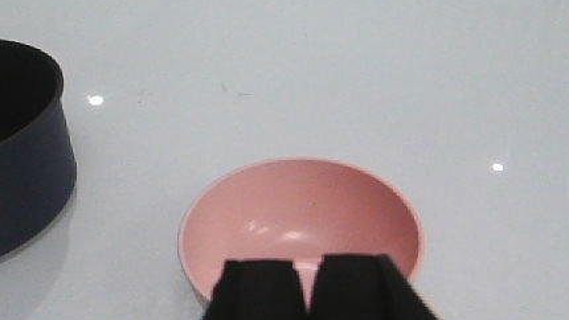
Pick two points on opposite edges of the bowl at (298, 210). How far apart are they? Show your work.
Actual size ≈ 13.0 cm
Edges: (180, 229), (420, 229)
Apparent size = 420 - 180 = 240 px
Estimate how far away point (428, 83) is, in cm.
60.2
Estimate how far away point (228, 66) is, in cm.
62.9
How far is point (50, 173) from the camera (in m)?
0.431
